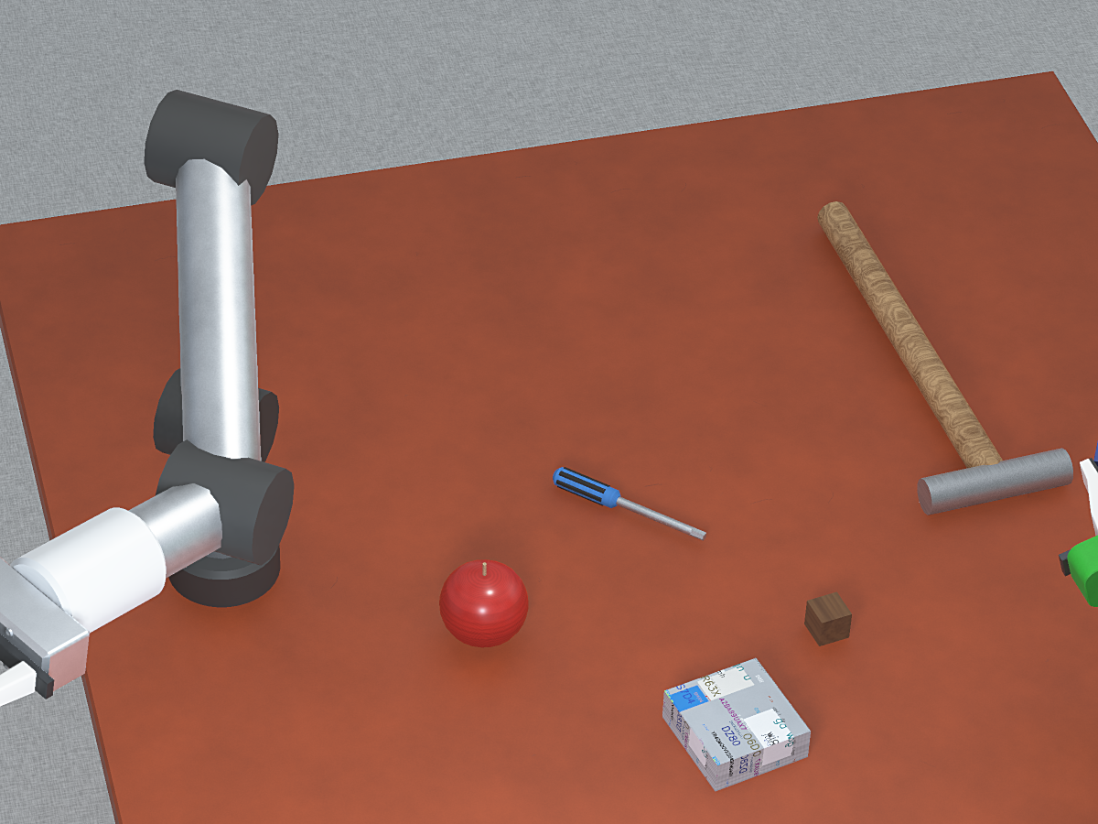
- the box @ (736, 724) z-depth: 2.26 m.
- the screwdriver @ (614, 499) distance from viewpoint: 2.44 m.
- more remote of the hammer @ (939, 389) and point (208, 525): The hammer @ (939, 389).
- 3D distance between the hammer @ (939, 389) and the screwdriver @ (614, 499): 0.26 m.
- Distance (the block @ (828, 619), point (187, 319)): 0.52 m.
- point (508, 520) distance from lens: 2.44 m.
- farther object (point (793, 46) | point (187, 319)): Point (793, 46).
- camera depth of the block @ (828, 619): 2.34 m.
